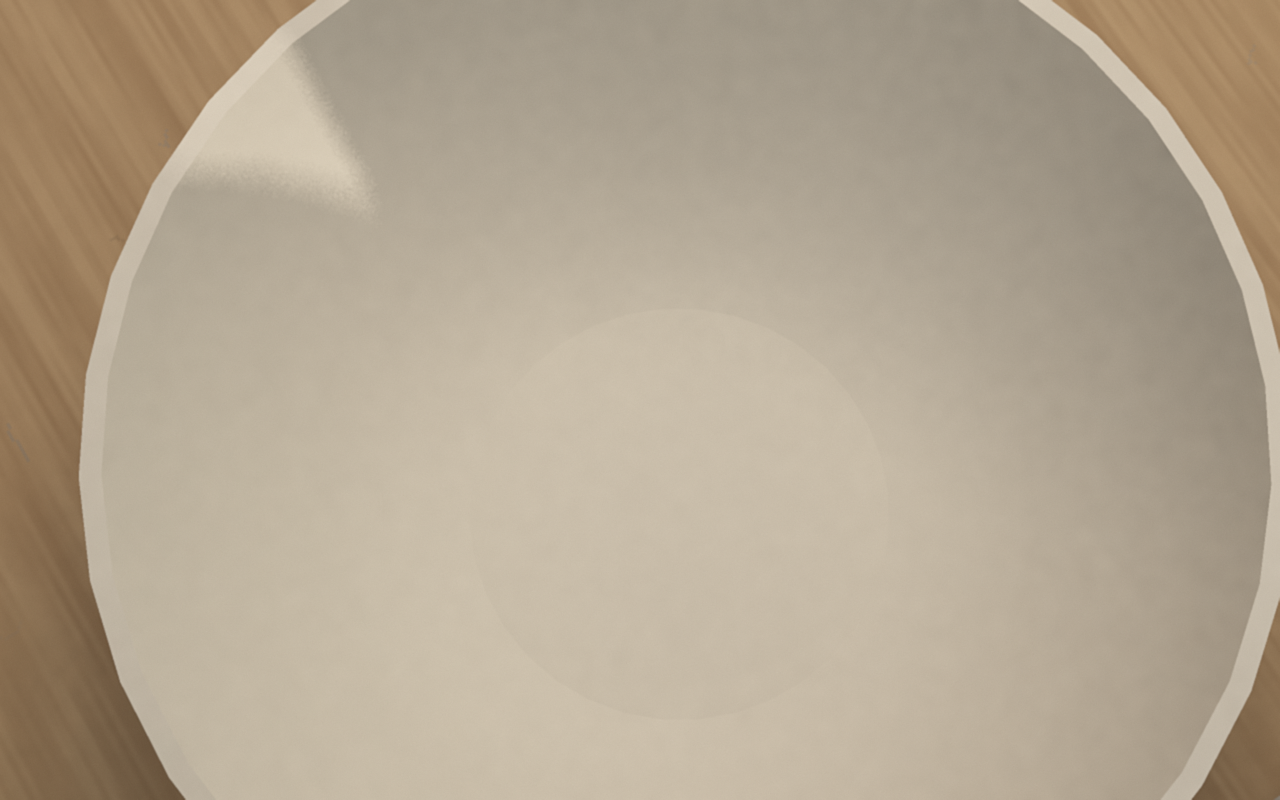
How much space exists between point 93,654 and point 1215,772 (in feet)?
0.574

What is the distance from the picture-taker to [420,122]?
34.3 centimetres

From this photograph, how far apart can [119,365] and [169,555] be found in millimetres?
28

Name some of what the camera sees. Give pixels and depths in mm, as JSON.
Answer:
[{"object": "bowl", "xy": [684, 413], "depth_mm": 358}]

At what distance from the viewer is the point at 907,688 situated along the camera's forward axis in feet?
1.131

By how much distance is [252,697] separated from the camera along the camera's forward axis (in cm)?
31.8

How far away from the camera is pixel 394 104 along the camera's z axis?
0.338m

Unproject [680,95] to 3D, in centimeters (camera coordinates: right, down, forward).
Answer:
(0.6, -4.7, 35.2)

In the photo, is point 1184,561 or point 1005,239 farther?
point 1005,239

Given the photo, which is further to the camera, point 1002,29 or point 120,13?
point 120,13

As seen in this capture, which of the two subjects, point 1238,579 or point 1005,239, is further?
point 1005,239

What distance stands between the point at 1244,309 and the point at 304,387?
0.454 feet

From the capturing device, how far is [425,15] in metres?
0.330

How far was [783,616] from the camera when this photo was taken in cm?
35.0

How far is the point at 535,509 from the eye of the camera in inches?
13.95

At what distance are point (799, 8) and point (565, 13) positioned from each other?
0.115 ft

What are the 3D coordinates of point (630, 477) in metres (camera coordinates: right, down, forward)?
(-0.001, 0.012, 0.356)

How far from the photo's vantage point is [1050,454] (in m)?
0.344
